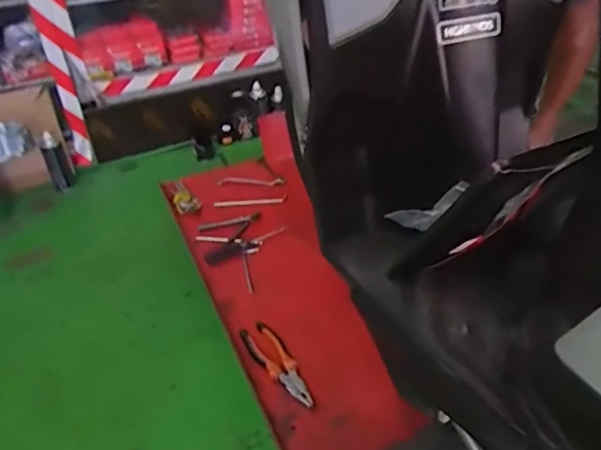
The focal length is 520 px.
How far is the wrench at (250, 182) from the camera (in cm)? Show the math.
Edge pixels: (218, 180), (284, 182)
Actual span parallel to the image plane ≈ 17.4 cm
Span in pixels = √((284 − 218)² + (182 − 180)²) = 66 px
Depth = focal length × actual span ÷ span in pixels = 520 × 17.4 ÷ 66 = 137.1 cm
